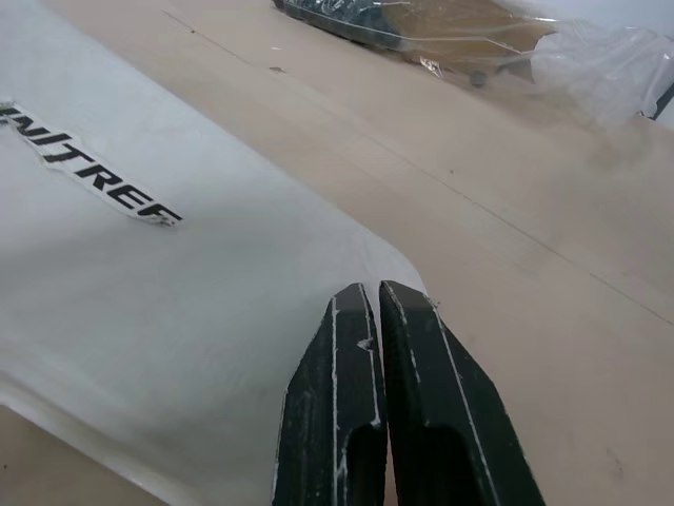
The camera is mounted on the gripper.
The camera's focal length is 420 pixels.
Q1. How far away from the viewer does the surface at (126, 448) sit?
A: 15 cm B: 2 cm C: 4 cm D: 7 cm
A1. D

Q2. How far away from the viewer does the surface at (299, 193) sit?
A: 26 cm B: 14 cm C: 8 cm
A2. B

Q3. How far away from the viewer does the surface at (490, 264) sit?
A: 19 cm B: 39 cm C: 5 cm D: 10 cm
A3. A

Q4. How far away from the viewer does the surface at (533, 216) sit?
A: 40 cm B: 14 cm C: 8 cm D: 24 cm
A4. D

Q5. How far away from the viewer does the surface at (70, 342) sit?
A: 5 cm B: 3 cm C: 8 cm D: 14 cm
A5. C

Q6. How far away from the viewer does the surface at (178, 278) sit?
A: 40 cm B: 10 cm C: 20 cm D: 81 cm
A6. B

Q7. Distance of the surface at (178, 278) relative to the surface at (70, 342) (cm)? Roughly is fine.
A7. 3 cm

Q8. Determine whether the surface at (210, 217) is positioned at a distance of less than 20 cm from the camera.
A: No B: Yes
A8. B

